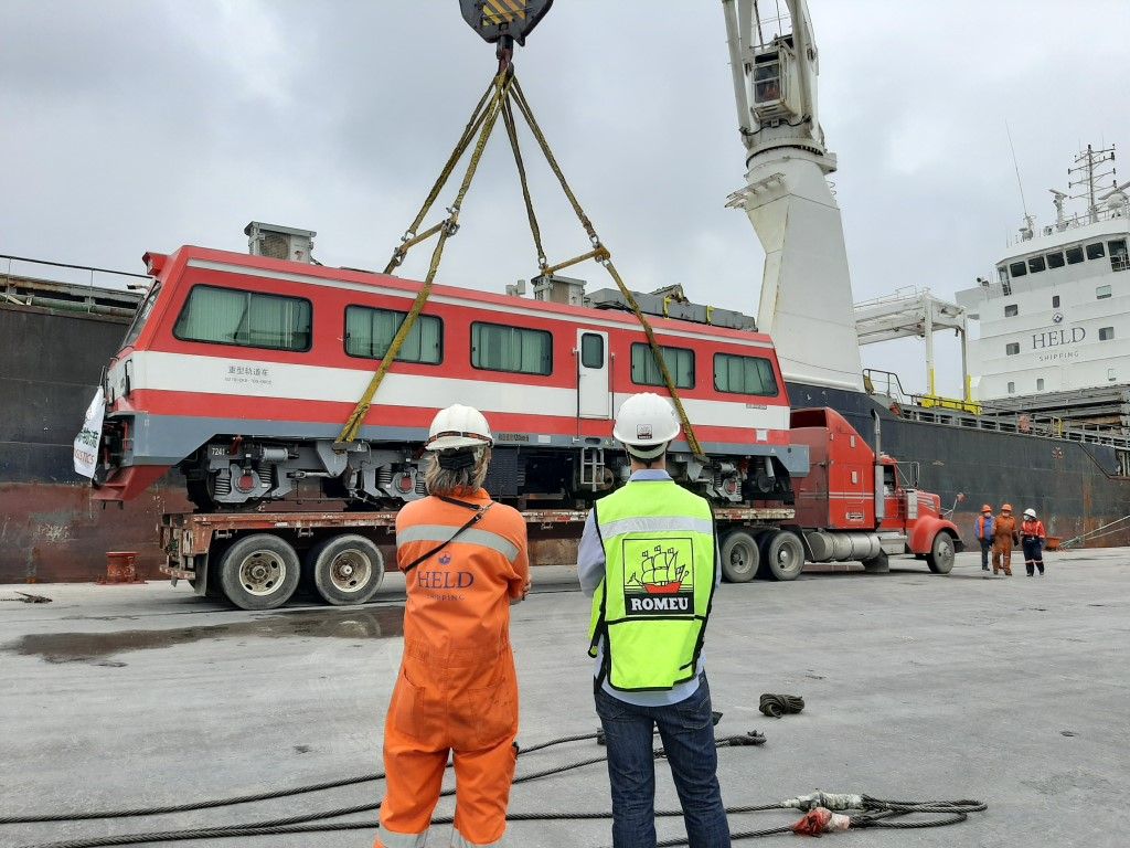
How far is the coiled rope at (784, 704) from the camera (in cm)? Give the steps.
Endpoints: (758, 704), (804, 707)
Physical size: about 29.9 cm
Size in pixels = sqrt((804 - 758)^2 + (707 - 704)^2) = 46 px
Focal length: about 830 px
Distance from the camera = focal length * physical size / size in pixels = 830 * 29.9 / 46 = 539.5 cm
